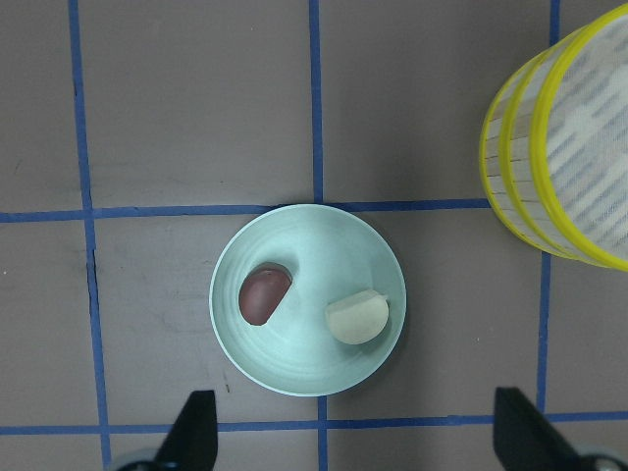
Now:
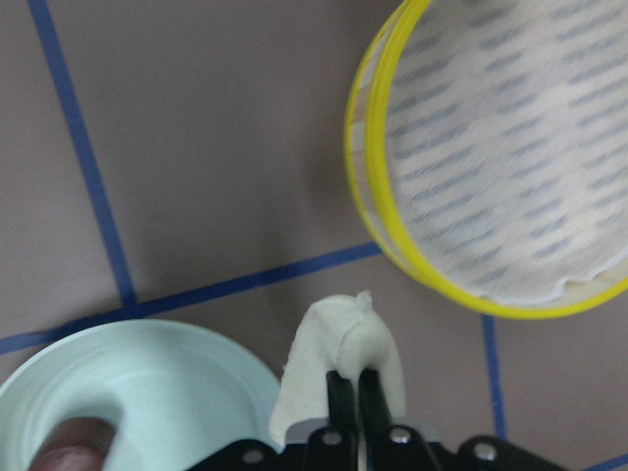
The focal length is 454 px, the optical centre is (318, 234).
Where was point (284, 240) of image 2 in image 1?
[419, 184]
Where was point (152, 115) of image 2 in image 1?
[360, 92]
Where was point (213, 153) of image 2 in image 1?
[389, 121]
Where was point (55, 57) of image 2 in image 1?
[317, 50]
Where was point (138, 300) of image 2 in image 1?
[324, 201]
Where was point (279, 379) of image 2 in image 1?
[395, 275]
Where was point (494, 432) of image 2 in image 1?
[536, 358]
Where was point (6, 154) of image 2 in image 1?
[276, 99]
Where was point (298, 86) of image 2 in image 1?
[450, 90]
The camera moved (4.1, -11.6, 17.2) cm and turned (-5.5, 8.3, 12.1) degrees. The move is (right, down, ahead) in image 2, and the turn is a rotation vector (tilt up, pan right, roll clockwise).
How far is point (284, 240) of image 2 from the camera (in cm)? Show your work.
Match in image 1: (419, 184)
Lens distortion: small
With the camera's turn undone = (419, 184) rotated by (5.5, -8.3, -12.1) degrees = (336, 128)
Shift in y = 128 − 240 = -112 px
Pixels from centre = 128 − 234 = -106 px
Depth = (focal length × move down − pixels from centre × move ahead) ÷ shift = (454 × (-11.6) − (-106) × 17.2) ÷ (-112) = (-5266.4 − (-1823.2)) ÷ (-112) = -3443.2 ÷ (-112) = 30.7 cm
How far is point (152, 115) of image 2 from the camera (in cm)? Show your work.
Match in image 1: (360, 92)
Lens distortion: small
With the camera's turn undone = (360, 92) rotated by (5.5, -8.3, -12.1) degrees = (258, 44)
Shift in x = 258 − 152 = 106 px
Pixels from centre = 258 − 318 = -60 px
Depth = (focal length × move right − pixels from centre × move ahead) ÷ shift = (454 × 4.1 − (-60) × 17.2) ÷ 106 = (1861.4 − (-1032)) ÷ 106 = 2893.4 ÷ 106 = 27.3 cm
